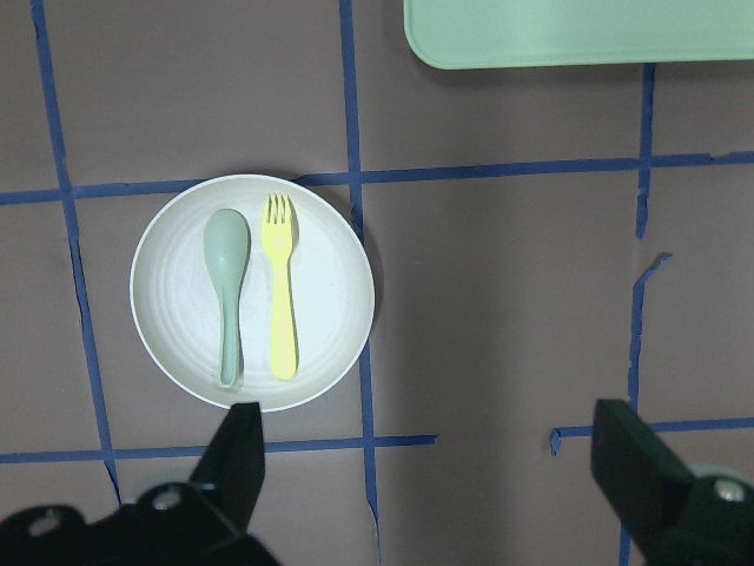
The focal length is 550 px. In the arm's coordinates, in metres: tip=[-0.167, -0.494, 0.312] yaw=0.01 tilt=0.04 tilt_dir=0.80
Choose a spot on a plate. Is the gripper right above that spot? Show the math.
Plate: at (324, 295)
Spot straight below the gripper: (398, 260)
Offset right in the picture ~ -0.064 m
Offset up in the picture ~ -0.029 m
Picture right, in the arm's axes = (cos(yaw), sin(yaw)) = (cos(0.01), sin(0.01)) = (1.000, 0.010)
Picture up, in the arm's axes = (-sin(yaw), cos(yaw)) = (-0.010, 1.000)
Move = offset right * picture right + offset up * picture up = -0.064 * (1.000, 0.010) + (-0.029) * (-0.010, 1.000) = (-0.064, -0.030) m
Goal = tip + move = (-0.167, -0.494) + (-0.064, -0.030) = (-0.231, -0.524) m
Distance to move = sqrt((-0.064)**2 + (-0.030)**2) = 0.071 m
Lined up (within 0.02 m)? 0.071 >= 0.02, so no
